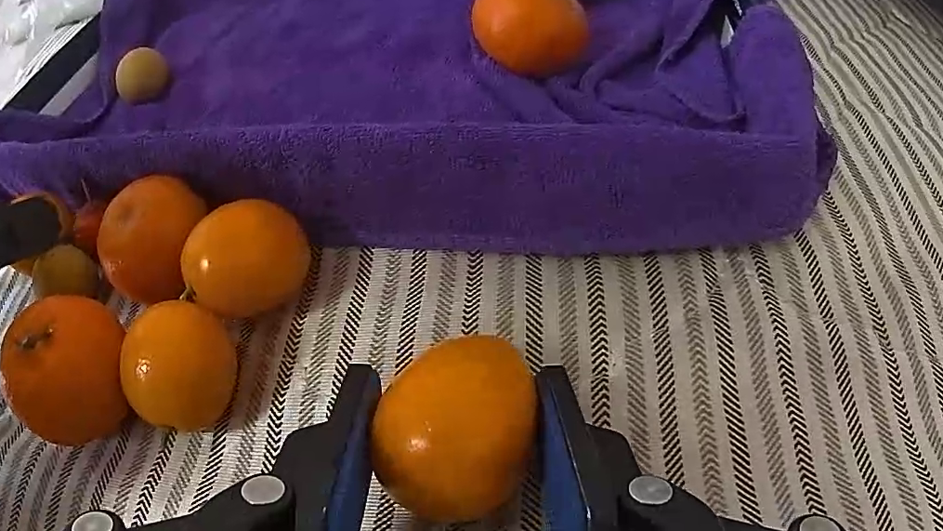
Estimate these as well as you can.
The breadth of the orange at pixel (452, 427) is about 30 millimeters.
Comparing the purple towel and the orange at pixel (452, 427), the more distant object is the purple towel.
